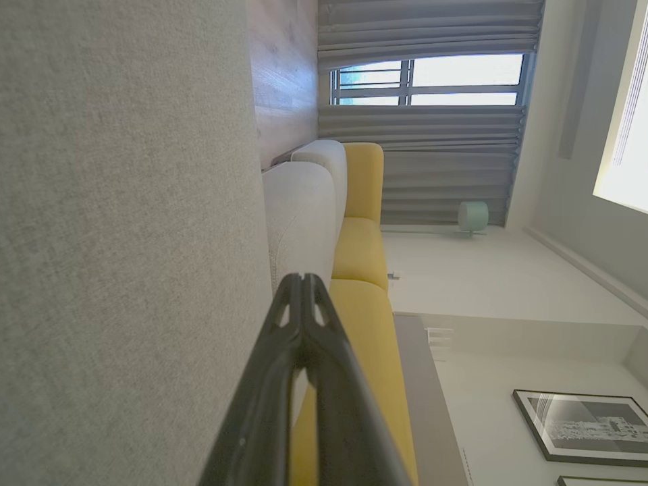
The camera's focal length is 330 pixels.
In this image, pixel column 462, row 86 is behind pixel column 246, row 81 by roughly 3.2m.
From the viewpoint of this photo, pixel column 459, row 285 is 2.4m away.
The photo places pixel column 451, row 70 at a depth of 3.5m.
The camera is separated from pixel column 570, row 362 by 2.1m.
